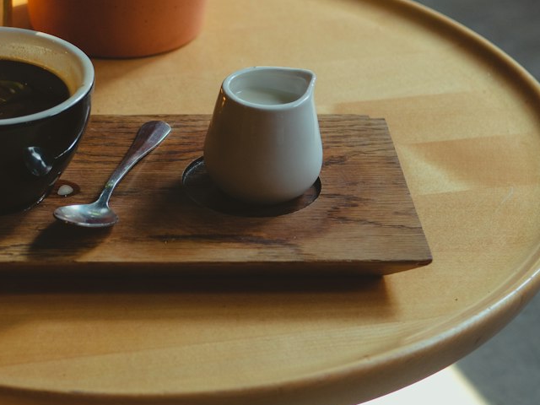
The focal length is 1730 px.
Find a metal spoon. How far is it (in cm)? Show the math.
Pixel: (103, 201)
Opposite edges: (76, 225), (164, 121)
Apparent span = √((164 − 76)² + (225 − 121)²) = 136 px
Actual span ≈ 6.5 cm
Distance from the camera = focal length × actual span ÷ apparent span = 1730 × 6.5 ÷ 136 = 82.7 cm
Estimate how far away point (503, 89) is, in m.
0.949
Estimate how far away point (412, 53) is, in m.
0.986
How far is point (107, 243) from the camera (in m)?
0.796
